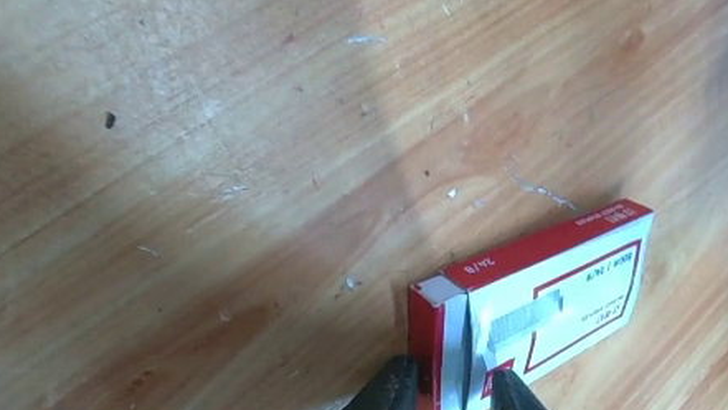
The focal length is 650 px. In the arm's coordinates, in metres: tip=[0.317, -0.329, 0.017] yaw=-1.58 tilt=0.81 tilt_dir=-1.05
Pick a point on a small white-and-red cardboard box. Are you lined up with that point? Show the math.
Small white-and-red cardboard box: at (530, 303)
Where the gripper would land, going straight down: (447, 373)
Error right in the picture ≈ 0.023 m
Error up in the picture ≈ 0.012 m
Picture right, in the arm's axes = (cos(yaw), sin(yaw)) = (cos(-1.58), sin(-1.58)) = (-0.009, -1.000)
Picture up, in the arm's axes = (-sin(yaw), cos(yaw)) = (1.000, -0.009)
Move = error right × picture right + error up × picture up = 0.023 × (-0.009, -1.000) + 0.012 × (1.000, -0.009) = (0.012, -0.023) m
Goal = tip + move = (0.317, -0.329) + (0.012, -0.023) = (0.329, -0.352) m
Length of the move = √(0.012² + (-0.023)²) = 0.026 m
Lined up (within 0.02 m)? 0.026 ≥ 0.02, so no
